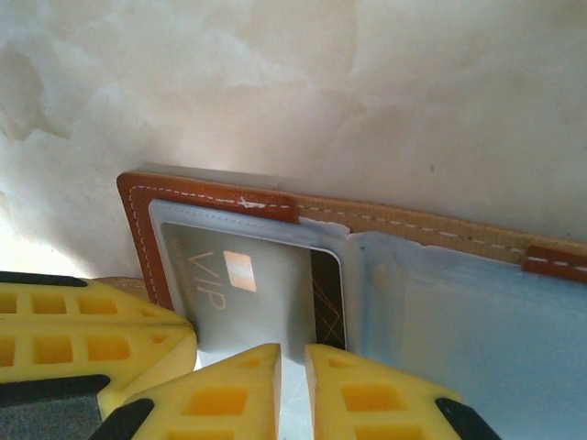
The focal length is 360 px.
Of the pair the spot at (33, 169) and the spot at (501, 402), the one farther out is the spot at (33, 169).
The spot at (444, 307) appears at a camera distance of 0.074 meters.
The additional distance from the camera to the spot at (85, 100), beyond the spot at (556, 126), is 0.046 meters.
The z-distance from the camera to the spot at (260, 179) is 0.085 meters.
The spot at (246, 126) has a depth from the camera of 0.080 meters.
